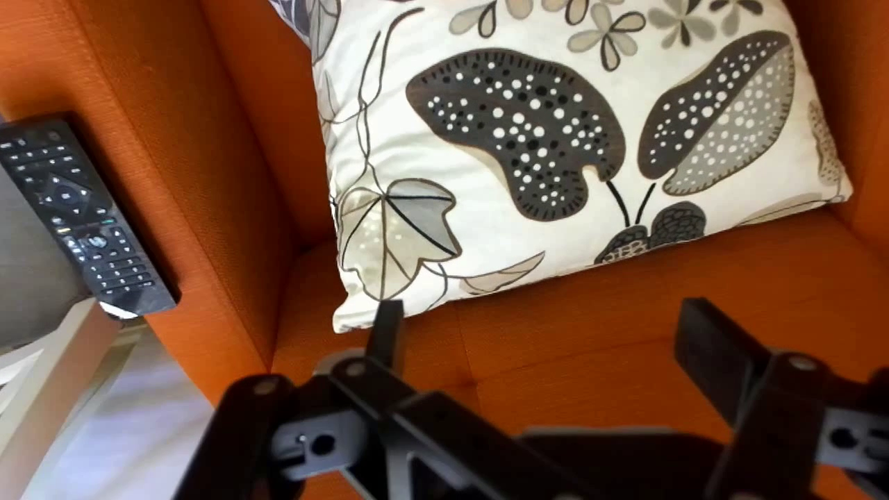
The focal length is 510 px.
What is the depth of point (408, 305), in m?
0.425
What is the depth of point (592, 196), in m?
0.383
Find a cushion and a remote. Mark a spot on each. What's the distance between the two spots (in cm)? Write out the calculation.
Cushion: at (563, 134), depth ≈ 36.3 cm
Remote: at (44, 160), depth ≈ 33.2 cm
Difference across the image ≈ 34.5 cm
Depth difference = 36.3 - 33.2 = 3.1 cm
Distance = √(difference across the image² + depth difference²) = √(34.5² + 3.1²) = 34.6 cm
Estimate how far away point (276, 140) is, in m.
0.578
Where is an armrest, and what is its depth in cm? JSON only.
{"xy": [112, 61], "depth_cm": 35.1}
